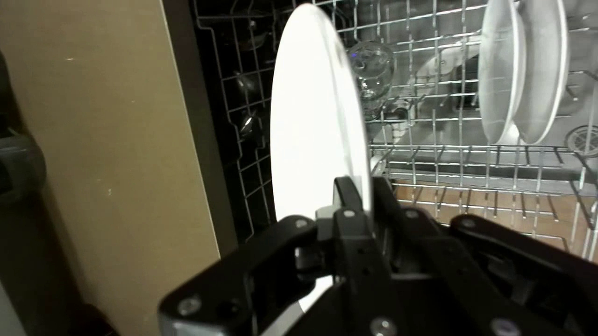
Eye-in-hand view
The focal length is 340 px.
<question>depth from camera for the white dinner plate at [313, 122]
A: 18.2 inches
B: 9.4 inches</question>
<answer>B</answer>
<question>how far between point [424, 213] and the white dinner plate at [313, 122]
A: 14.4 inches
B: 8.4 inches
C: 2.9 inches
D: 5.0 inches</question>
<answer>D</answer>
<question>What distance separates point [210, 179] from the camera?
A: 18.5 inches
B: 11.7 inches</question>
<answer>A</answer>
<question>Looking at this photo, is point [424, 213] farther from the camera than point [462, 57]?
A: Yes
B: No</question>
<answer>B</answer>
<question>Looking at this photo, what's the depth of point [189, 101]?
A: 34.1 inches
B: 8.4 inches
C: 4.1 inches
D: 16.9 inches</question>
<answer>D</answer>
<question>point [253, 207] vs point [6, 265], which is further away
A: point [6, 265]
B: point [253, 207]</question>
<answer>A</answer>
